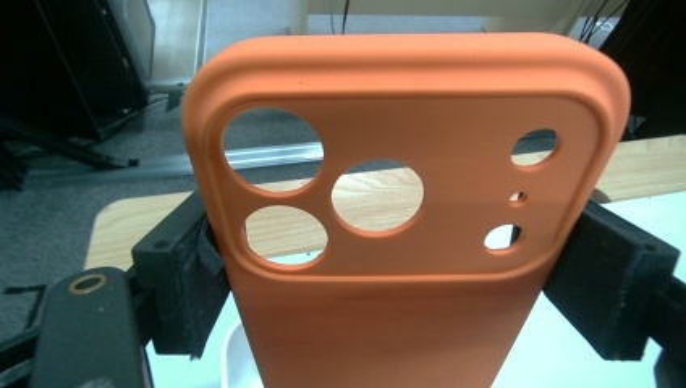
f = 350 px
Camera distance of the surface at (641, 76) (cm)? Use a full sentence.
Relative to the camera, the surface at (641, 76) sits at a depth of 119 cm.
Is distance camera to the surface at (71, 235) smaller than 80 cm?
no
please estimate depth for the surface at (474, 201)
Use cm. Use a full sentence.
The distance between the lens and the surface at (474, 201) is 7 cm.
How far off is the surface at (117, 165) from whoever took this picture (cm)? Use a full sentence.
The surface at (117, 165) sits 119 cm from the camera.
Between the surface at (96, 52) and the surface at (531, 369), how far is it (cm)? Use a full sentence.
The surface at (96, 52) lies at a distance from the surface at (531, 369) of about 138 cm.
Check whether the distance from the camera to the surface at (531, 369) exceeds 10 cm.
yes
